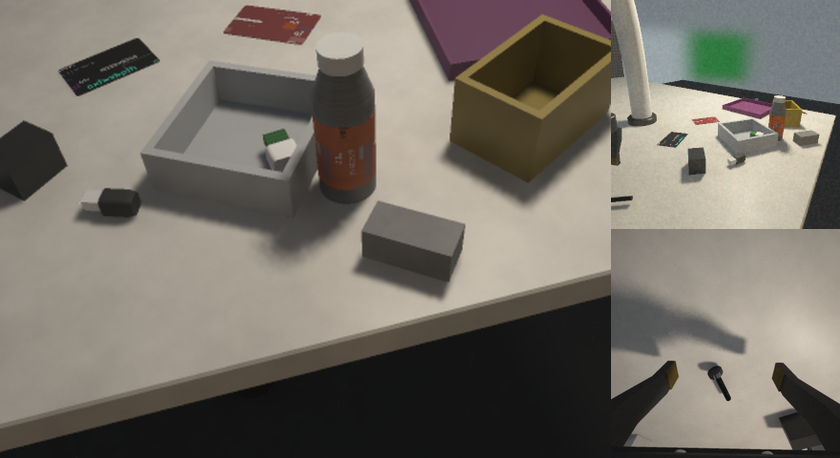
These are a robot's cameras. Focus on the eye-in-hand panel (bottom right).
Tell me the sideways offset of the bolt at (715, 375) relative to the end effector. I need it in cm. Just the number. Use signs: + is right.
-1.2
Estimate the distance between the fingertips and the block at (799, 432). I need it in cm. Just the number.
16.8
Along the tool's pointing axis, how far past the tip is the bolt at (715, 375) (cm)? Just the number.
1.1
